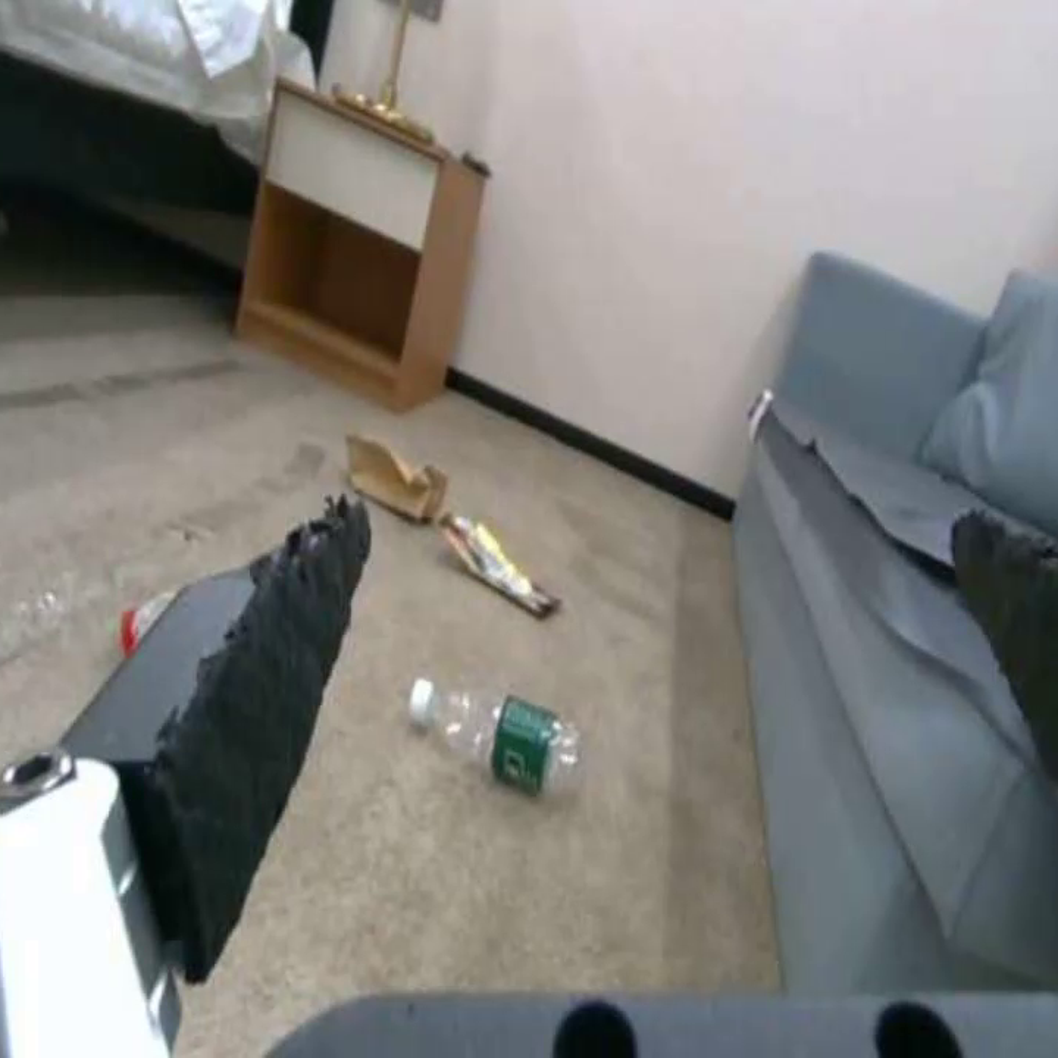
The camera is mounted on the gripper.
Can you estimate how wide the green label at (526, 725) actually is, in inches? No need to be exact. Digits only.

2

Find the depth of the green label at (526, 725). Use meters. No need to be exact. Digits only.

0.72

